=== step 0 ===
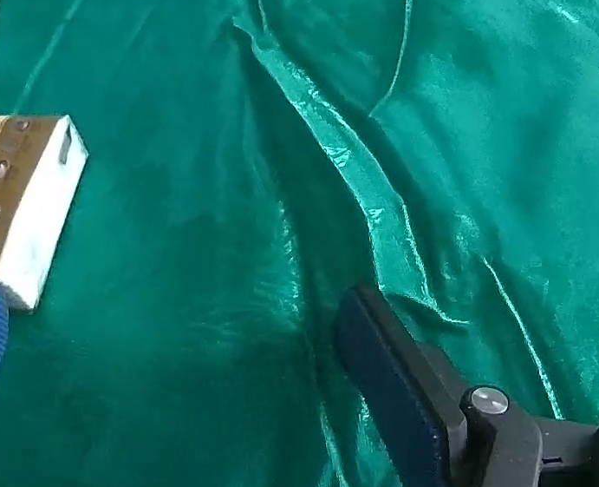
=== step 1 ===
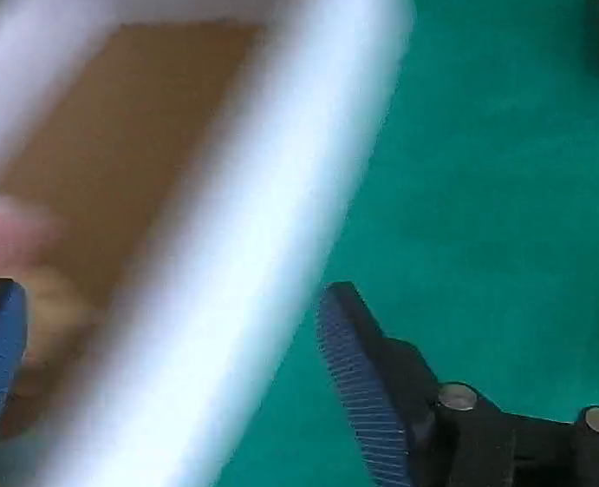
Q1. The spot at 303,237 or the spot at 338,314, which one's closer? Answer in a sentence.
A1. When the spot at 338,314 and the spot at 303,237 are compared by distance to the camera, the closer is the spot at 338,314.

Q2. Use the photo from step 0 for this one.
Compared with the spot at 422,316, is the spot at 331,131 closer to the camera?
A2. no

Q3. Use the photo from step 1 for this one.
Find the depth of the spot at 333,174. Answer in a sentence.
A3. The distance between the lens and the spot at 333,174 is 0.333 m.

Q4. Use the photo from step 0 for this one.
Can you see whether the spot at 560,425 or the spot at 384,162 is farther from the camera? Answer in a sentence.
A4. As for the spot at 560,425 and the spot at 384,162, the farther away is the spot at 384,162.

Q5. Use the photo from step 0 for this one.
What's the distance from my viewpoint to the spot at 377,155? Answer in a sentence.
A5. From where the picture was taken, the spot at 377,155 is about 0.149 m away.

